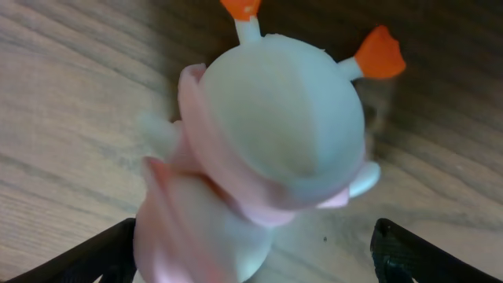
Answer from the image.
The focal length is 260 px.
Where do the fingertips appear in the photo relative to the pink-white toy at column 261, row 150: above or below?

Below

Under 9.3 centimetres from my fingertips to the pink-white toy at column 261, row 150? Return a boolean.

True

